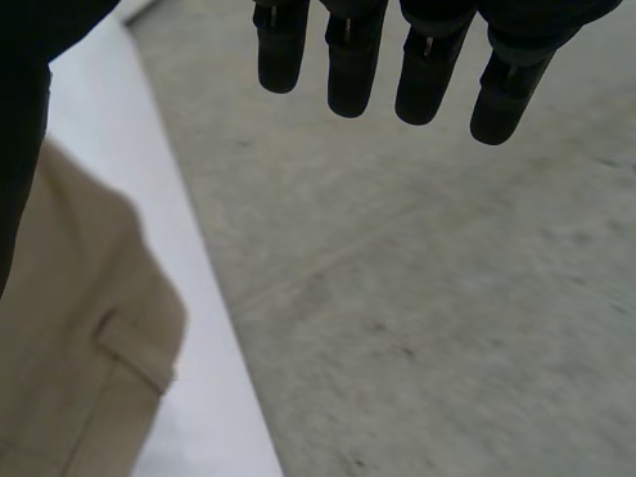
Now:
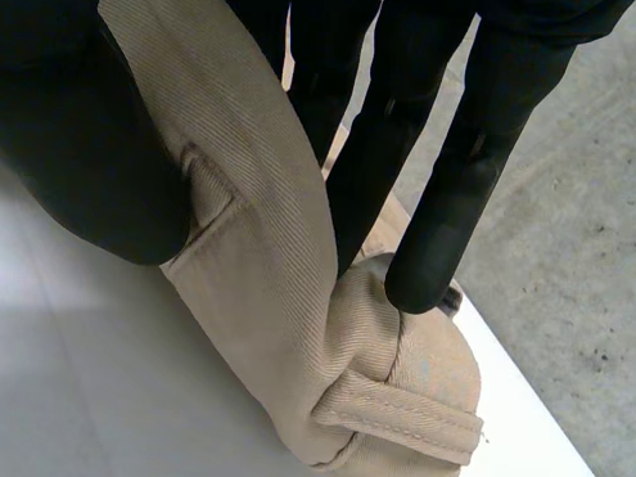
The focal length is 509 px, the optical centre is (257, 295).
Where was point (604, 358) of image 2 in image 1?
[359, 463]
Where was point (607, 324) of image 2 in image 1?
[367, 427]
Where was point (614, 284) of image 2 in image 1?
[381, 386]
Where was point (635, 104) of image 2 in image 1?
[426, 216]
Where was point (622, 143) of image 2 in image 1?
[411, 249]
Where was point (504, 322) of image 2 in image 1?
[277, 407]
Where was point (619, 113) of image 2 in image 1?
[413, 221]
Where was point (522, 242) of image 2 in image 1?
[310, 327]
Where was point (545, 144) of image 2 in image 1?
[349, 236]
